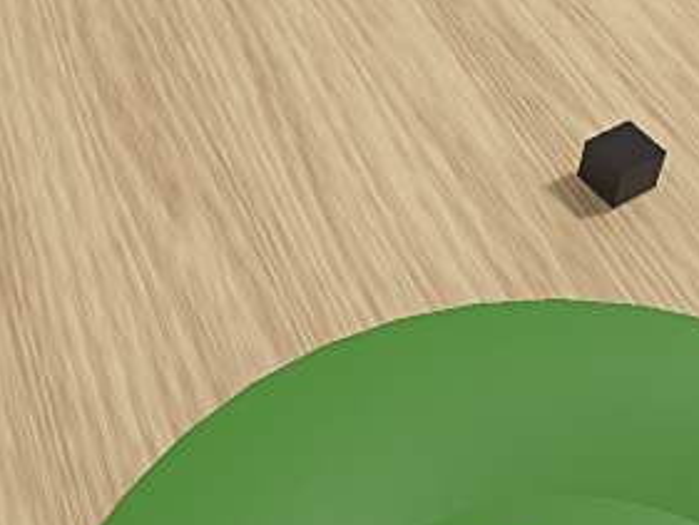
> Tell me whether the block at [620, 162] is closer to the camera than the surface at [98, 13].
yes
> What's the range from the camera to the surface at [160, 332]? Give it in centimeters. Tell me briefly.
The distance from the camera to the surface at [160, 332] is 28.7 centimeters.
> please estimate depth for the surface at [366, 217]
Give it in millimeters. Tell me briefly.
The estimated depth of the surface at [366, 217] from the camera is 316 millimeters.
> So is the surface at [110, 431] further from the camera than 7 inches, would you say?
yes
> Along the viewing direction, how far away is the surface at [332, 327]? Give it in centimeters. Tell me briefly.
Measured from the camera, the surface at [332, 327] is 28.7 centimeters away.
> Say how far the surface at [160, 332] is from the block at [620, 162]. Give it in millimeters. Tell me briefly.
The distance separating the surface at [160, 332] and the block at [620, 162] is roughly 146 millimeters.
